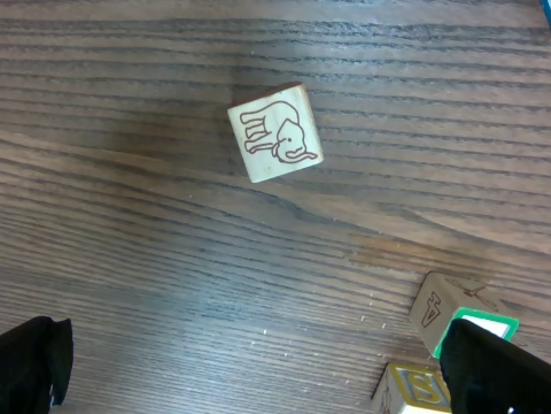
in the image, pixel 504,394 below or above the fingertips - below
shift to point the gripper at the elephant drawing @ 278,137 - right 1.4 centimetres, then up 3.4 centimetres
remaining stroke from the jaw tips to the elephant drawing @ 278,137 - 6.6 centimetres
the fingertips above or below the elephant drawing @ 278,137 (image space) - below
